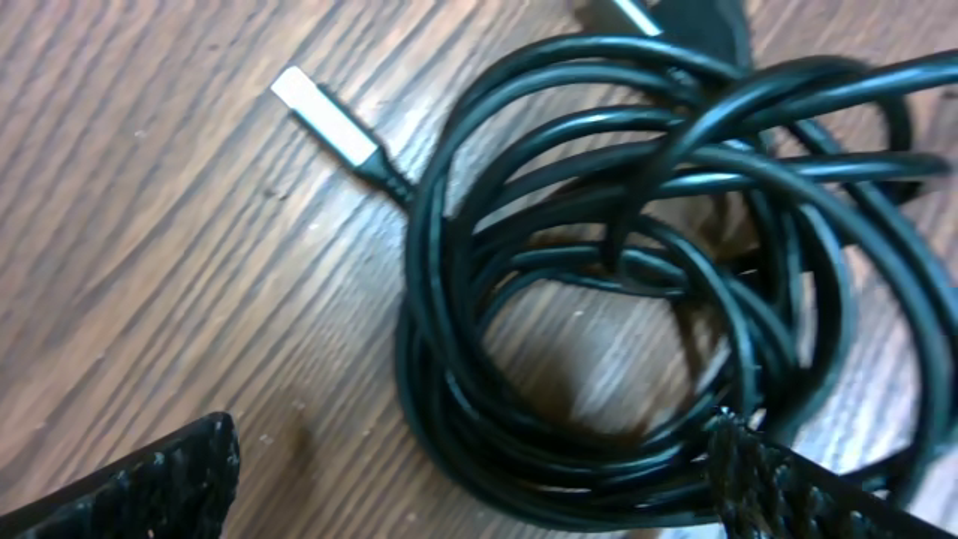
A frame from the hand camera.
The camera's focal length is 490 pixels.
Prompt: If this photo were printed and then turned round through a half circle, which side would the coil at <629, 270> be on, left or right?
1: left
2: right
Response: 1

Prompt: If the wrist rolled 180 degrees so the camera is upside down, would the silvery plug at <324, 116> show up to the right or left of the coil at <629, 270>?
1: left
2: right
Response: 2

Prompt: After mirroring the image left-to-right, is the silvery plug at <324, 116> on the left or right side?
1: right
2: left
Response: 1

